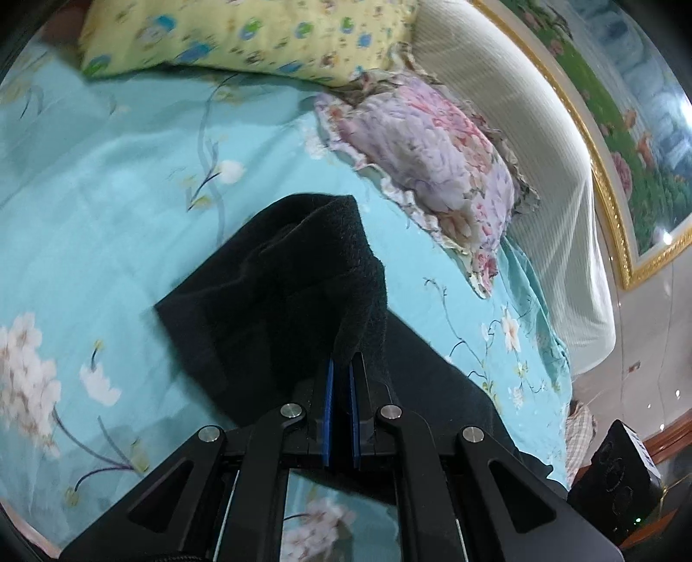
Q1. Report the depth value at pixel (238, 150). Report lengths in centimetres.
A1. 21.7 centimetres

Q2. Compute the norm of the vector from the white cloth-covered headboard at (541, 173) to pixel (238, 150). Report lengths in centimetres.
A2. 59.2 centimetres

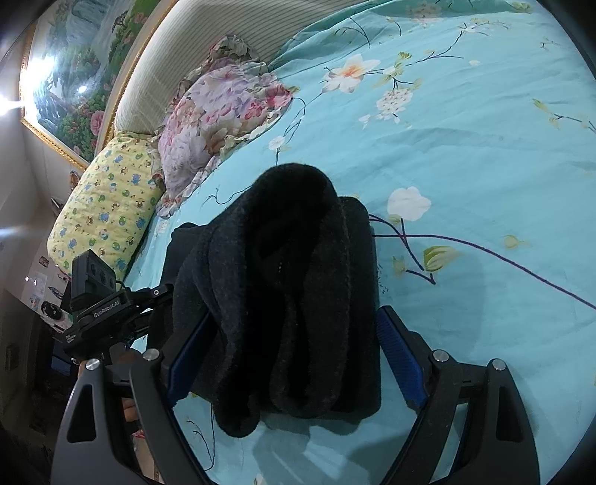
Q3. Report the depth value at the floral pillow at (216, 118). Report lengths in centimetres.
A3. 41.7 centimetres

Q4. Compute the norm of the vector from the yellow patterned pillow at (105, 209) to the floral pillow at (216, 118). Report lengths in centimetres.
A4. 45.7 centimetres

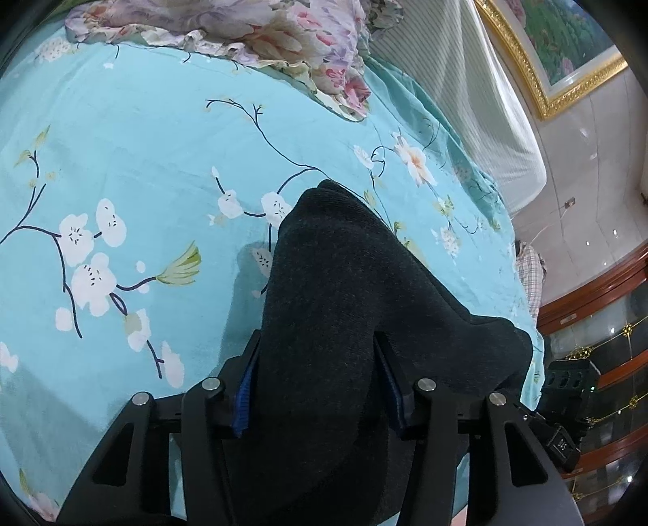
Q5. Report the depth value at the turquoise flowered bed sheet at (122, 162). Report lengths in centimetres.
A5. 10.2 centimetres

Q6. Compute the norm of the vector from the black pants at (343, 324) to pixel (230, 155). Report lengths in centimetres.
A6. 13.9 centimetres

